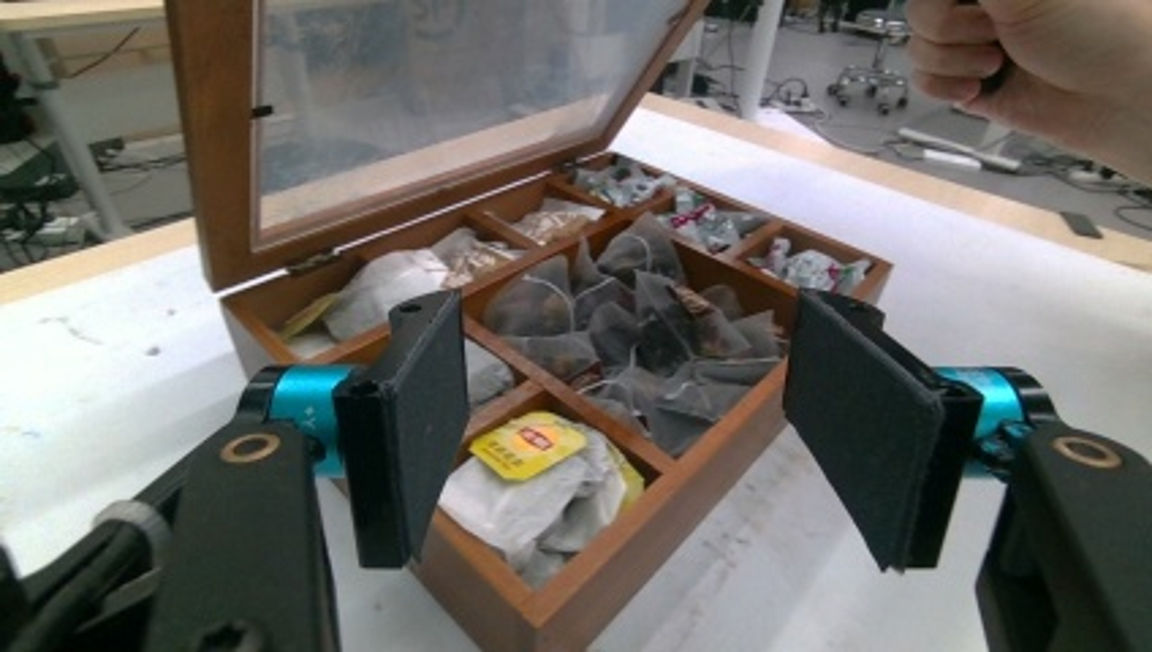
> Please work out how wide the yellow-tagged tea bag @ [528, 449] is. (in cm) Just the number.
3.3
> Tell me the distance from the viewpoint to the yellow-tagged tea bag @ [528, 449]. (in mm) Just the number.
192
